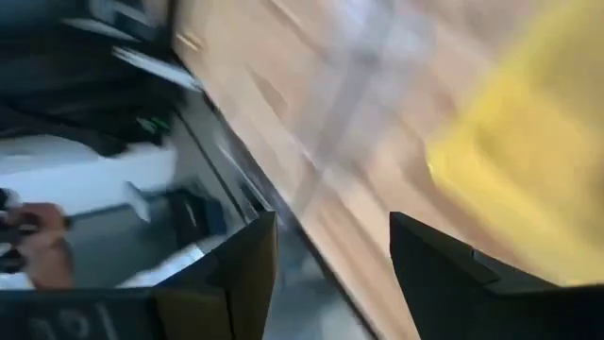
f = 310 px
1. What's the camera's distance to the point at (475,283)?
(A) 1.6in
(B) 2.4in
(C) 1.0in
B
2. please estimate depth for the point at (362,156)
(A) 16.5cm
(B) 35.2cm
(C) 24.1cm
B
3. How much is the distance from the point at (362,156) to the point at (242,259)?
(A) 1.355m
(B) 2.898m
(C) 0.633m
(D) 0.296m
D
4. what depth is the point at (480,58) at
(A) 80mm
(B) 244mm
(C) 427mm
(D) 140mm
B
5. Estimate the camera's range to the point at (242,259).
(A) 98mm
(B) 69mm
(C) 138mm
B
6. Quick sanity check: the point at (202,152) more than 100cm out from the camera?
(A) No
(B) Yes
B
